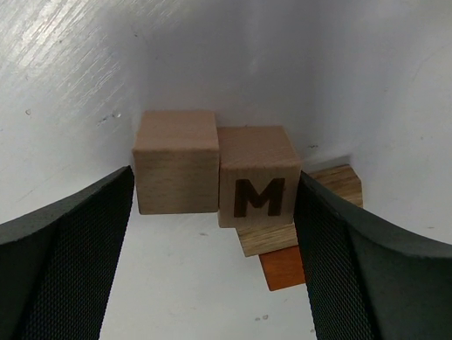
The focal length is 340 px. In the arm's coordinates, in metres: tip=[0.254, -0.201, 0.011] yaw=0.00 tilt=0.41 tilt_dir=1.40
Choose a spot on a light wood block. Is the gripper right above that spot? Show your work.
Light wood block: pixel (175, 151)
Where the gripper would land: (210, 173)
Offset right in the image ≈ -0.012 m
Offset up in the image ≈ 0.024 m
Image right, in the arm's axes = (cos(yaw), sin(yaw)) = (cos(0.00), sin(0.00)) = (1.000, 0.000)
Image up, in the arm's axes = (-sin(yaw), cos(yaw)) = (0.000, 1.000)
Move = offset right · image right + offset up · image up = -0.012 · (1.000, 0.000) + 0.024 · (0.000, 1.000) = (-0.012, 0.024) m
New position = tip + move = (0.254, -0.201) + (-0.012, 0.024) = (0.242, -0.177) m
Length of the move = √((-0.012)² + 0.024²) = 0.027 m
Lined up (within 0.02 m)? 0.027 ≥ 0.02, so no
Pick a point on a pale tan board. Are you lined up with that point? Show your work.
Pale tan board: pixel (256, 239)
Where the gripper would land: (210, 173)
Offset right in the image ≈ 0.022 m
Offset up in the image ≈ -0.035 m
Image right, in the arm's axes = (cos(yaw), sin(yaw)) = (cos(0.00), sin(0.00)) = (1.000, 0.000)
Image up, in the arm's axes = (-sin(yaw), cos(yaw)) = (0.000, 1.000)
Move = offset right · image right + offset up · image up = 0.022 · (1.000, 0.000) + (-0.035) · (0.000, 1.000) = (0.022, -0.035) m
New position = tip + move = (0.254, -0.201) + (0.022, -0.035) = (0.276, -0.236) m
Length of the move = √(0.022² + (-0.035)²) = 0.041 m
Lined up (within 0.02 m)? 0.041 ≥ 0.02, so no
